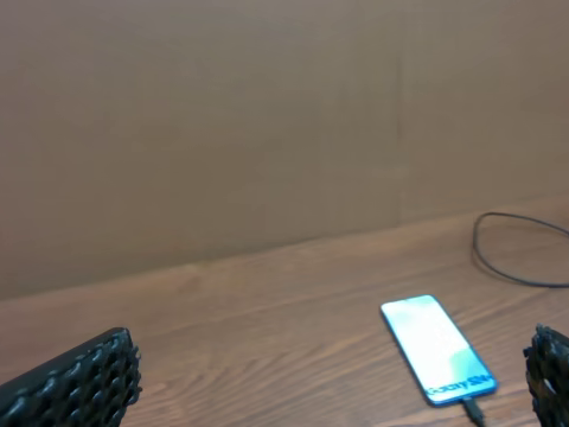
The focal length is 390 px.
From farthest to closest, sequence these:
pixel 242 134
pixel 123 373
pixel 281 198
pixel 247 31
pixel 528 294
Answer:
pixel 281 198 → pixel 242 134 → pixel 247 31 → pixel 528 294 → pixel 123 373

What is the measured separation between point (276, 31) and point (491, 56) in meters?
0.363

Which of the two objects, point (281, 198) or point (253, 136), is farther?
point (281, 198)

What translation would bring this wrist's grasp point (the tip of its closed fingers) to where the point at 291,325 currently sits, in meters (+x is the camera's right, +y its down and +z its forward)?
(0.001, 0.112, 0.407)

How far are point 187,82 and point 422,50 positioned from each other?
364 mm

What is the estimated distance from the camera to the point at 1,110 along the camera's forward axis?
55.0 centimetres

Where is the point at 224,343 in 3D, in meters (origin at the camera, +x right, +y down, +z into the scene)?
(-0.073, 0.162, 0.490)

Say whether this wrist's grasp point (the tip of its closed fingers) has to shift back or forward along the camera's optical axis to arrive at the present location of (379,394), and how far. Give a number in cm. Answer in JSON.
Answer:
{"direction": "forward", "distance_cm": 29.5}

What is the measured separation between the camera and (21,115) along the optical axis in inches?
21.83

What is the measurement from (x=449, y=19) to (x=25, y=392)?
68.0cm

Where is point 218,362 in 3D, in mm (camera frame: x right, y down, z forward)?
(-76, 176, 463)

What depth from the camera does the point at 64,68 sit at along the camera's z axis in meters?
0.536

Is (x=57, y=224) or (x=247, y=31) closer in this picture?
(x=247, y=31)

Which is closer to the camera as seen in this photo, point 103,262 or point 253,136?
point 253,136

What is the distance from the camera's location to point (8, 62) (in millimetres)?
527

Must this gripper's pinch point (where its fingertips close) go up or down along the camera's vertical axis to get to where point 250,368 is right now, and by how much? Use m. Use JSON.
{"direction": "down", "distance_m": 0.144}

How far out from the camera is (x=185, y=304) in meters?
0.575

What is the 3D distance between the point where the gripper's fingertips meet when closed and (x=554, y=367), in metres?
0.053

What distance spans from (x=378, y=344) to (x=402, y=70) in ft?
1.377

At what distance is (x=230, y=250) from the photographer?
68.3 cm

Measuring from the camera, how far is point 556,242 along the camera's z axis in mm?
590

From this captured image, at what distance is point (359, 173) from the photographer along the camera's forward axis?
0.661m

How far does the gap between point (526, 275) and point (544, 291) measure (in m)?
0.037

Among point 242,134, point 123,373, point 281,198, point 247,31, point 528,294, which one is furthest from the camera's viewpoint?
point 281,198

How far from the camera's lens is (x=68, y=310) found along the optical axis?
60.1cm

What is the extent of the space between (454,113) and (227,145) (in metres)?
0.391

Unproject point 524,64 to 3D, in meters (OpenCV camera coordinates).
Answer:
(0.418, -0.260, 0.629)
